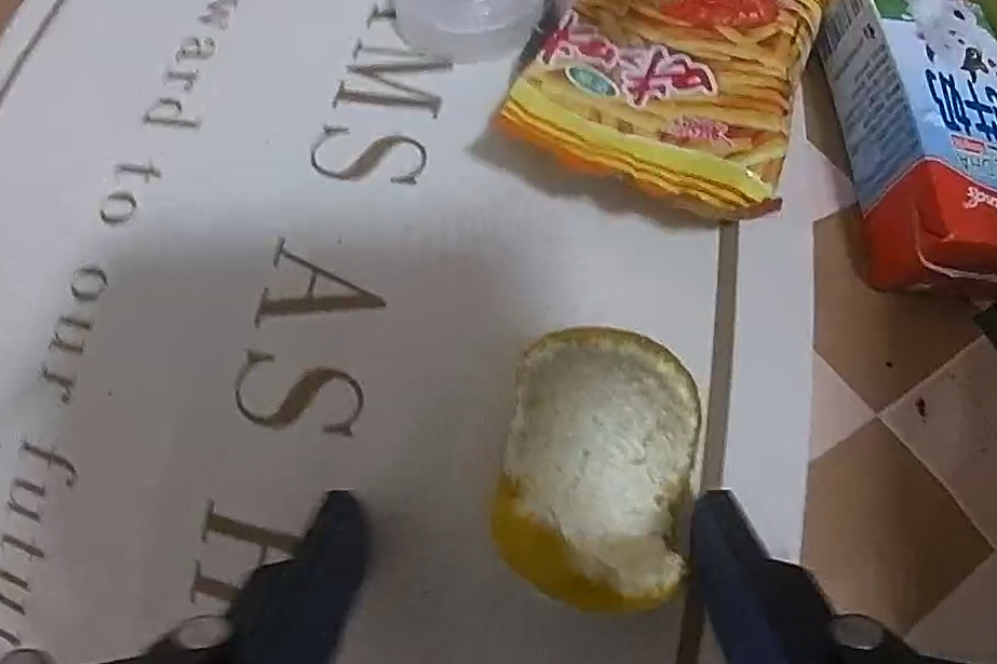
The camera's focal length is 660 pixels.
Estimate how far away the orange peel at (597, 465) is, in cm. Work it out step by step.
Physical size ~ 4.7 cm
Endpoints: (579, 609), (615, 328)
Apparent size = sqrt((615 - 579)**2 + (609 - 328)**2) = 283 px
Depth = focal length * physical size / apparent size = 660 * 4.7 / 283 = 11.0 cm
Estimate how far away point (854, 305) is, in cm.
14.4
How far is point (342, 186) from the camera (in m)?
0.146
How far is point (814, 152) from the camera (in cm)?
15.8
